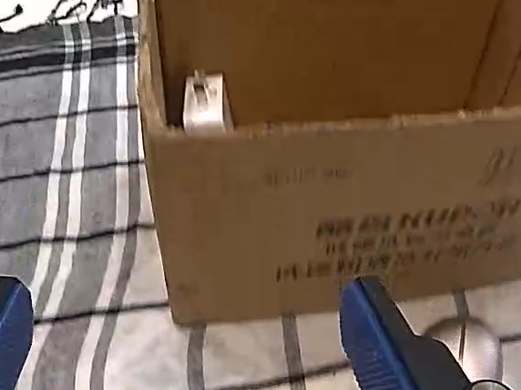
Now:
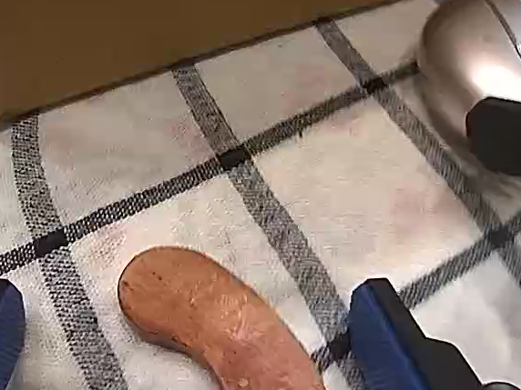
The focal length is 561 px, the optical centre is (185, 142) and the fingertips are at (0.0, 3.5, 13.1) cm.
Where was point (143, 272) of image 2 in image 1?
out of view
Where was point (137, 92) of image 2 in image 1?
[261, 326]
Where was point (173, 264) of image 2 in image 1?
out of view
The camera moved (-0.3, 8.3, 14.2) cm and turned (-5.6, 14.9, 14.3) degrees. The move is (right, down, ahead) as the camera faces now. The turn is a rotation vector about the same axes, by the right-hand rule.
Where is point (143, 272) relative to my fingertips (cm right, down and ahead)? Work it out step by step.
In image 1: out of view, so can't triangulate
Depth by eye ≈ 11.7 cm
Right of the camera = (x - centre x) * depth / focal length = (143 - 185) * 11.7 / 561 = -0.9 cm
Down from the camera = (y - centre y) * depth / focal length = (272 - 142) * 11.7 / 561 = 2.7 cm
Offset = (right, down, depth) - fingertips = (-0.9, 2.7, 11.7) - (0.0, 3.5, 13.1) = (-0.9, -0.8, -1.4) cm
Between the fingers? maybe
